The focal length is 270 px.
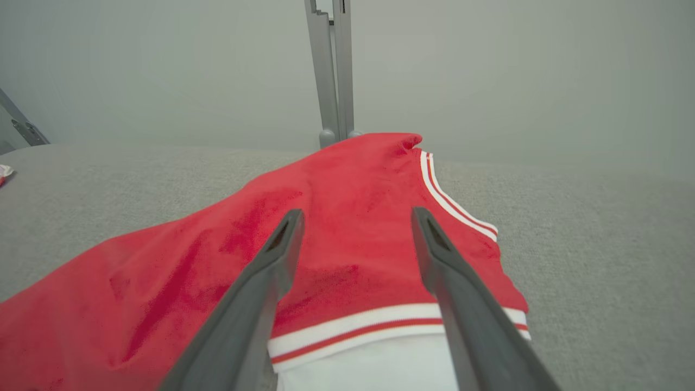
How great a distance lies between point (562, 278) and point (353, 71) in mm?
466

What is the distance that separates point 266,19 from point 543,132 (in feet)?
1.863

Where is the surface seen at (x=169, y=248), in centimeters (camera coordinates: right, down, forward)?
(-11.2, 3.4, 16.5)

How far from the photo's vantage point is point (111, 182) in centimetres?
30.0

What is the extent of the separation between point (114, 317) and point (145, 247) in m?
0.044

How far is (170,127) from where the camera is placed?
0.698 m

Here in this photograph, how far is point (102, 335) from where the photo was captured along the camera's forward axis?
0.455 feet

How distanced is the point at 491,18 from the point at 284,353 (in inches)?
20.67

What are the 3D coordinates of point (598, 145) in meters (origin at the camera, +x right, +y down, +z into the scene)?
(0.490, -0.098, 0.510)

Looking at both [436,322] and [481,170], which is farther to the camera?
[481,170]

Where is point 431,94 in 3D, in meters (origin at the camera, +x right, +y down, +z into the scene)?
(0.160, -0.194, 0.515)

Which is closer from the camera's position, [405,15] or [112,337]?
[112,337]

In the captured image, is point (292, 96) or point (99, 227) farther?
point (292, 96)

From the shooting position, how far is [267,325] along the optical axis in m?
0.072

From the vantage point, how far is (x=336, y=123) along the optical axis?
1.974 ft

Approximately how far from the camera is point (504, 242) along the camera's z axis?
219 millimetres

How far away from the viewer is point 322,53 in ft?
1.659

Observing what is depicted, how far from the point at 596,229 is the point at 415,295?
0.634ft

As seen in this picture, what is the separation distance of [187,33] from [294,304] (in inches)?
23.94

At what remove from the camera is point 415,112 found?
0.546 m

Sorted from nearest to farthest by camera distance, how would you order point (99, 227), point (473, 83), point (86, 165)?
point (99, 227) → point (86, 165) → point (473, 83)

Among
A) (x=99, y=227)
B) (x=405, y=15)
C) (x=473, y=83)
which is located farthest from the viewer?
(x=473, y=83)

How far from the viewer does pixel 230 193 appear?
0.275 meters
